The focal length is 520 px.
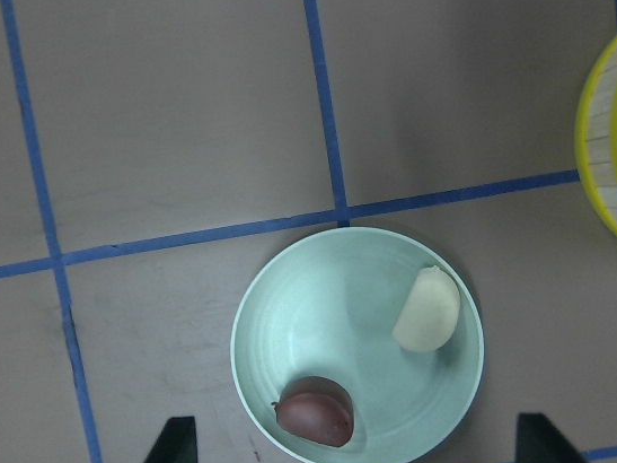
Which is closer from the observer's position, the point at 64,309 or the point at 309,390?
the point at 309,390

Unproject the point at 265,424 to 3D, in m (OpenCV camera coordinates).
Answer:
(-0.035, 0.156, 0.423)

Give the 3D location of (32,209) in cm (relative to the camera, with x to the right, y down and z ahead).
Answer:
(-23.1, -1.8, 43.8)

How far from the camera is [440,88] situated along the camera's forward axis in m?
0.421

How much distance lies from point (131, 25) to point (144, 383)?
11.70 inches

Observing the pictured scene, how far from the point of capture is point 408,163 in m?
0.426

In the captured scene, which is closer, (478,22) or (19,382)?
(478,22)

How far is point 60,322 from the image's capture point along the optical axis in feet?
1.459

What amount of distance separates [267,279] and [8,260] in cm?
22.2

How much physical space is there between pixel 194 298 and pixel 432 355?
0.205 metres

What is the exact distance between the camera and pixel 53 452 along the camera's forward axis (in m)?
0.454

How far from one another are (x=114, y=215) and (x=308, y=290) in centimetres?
17.3

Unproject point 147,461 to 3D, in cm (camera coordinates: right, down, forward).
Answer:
(-3.8, 5.4, 12.2)

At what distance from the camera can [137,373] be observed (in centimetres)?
44.6

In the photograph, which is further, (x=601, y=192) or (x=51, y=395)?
(x=51, y=395)

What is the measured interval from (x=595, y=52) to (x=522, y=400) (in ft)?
0.957

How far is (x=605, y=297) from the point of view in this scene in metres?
0.430

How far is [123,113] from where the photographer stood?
0.430 metres

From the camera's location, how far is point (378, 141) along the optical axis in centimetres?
42.5

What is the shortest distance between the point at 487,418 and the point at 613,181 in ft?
0.713

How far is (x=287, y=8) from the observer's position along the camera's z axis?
42.0cm
